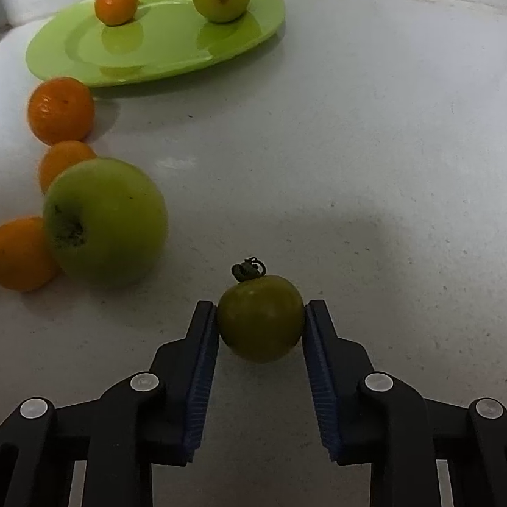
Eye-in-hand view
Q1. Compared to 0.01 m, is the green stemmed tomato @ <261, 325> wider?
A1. yes

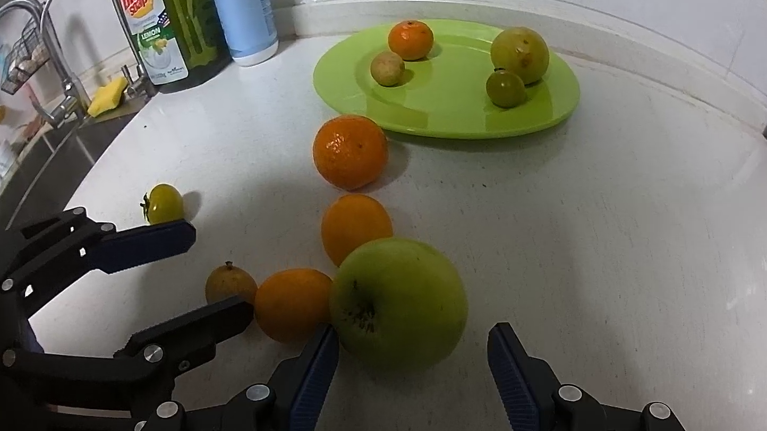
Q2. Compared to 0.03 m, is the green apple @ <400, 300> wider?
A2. yes

